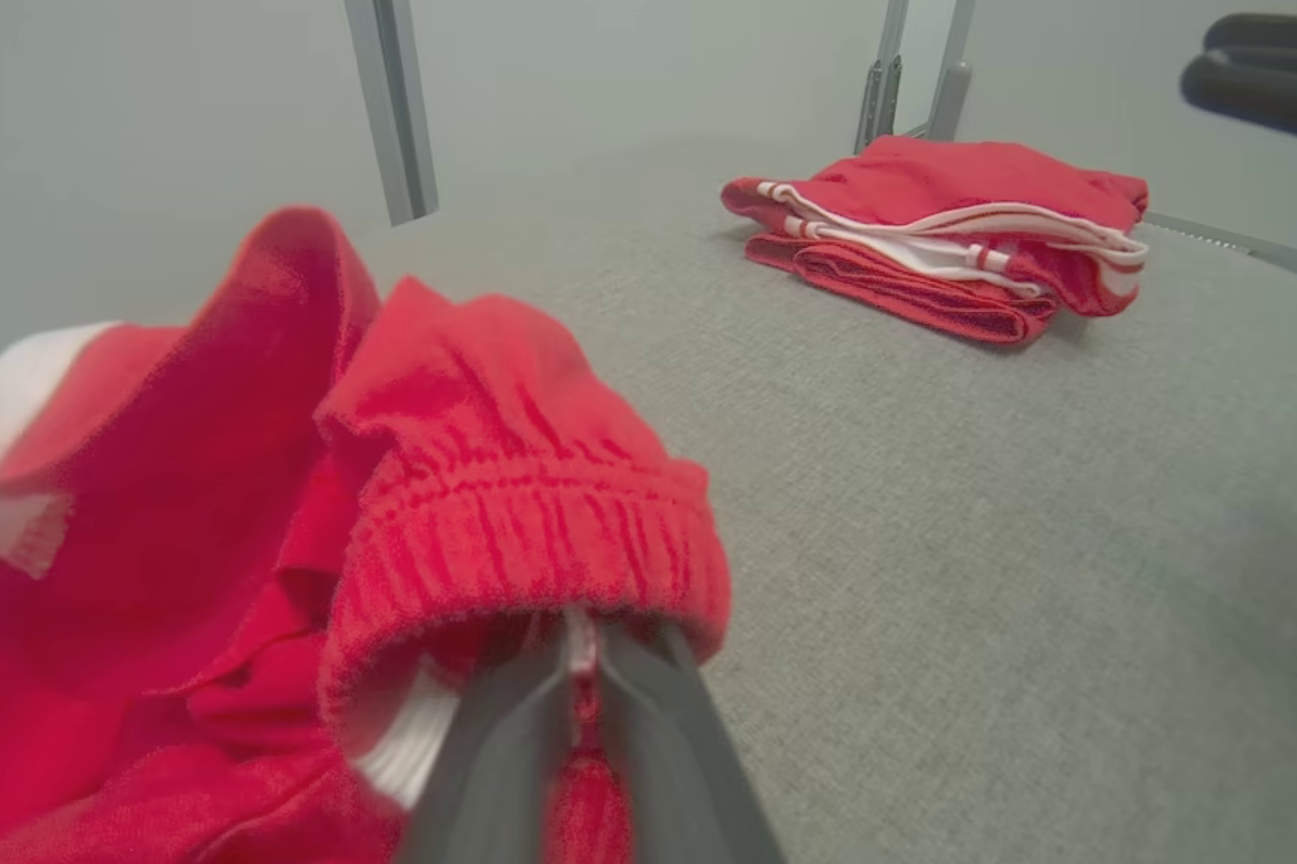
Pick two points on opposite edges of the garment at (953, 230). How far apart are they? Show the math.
Physical size ≈ 15.4 cm
Edge pixels: (767, 180), (1138, 280)
Apparent size = sqrt((1138 - 767)^2 + (280 - 180)^2) = 384 px
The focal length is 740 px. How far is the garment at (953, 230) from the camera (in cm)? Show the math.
Depth = focal length * physical size / apparent size = 740 * 15.4 / 384 = 29.7 cm
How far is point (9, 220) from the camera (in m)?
0.510
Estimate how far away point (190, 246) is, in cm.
61.4
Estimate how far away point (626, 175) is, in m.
0.445
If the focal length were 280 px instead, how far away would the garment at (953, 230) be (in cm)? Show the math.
Depth = focal length * physical size / apparent size = 280 * 15.4 / 384 = 11.2 cm
